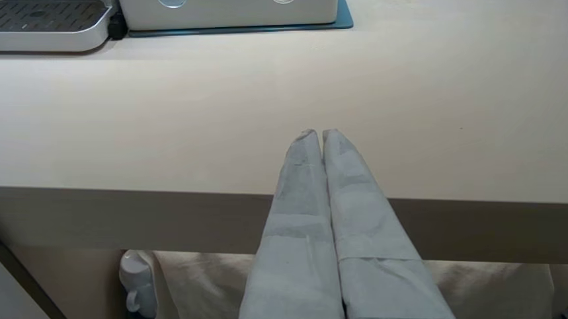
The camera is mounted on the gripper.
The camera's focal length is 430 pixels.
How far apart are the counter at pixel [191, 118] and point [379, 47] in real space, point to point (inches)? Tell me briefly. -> The vector from the counter at pixel [191, 118] to point [379, 47] has a length of 10 inches.
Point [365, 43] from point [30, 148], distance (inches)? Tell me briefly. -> The estimated distance from point [30, 148] to point [365, 43] is 15 inches.
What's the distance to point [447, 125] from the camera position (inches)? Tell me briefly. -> The camera sees point [447, 125] at a depth of 17 inches.
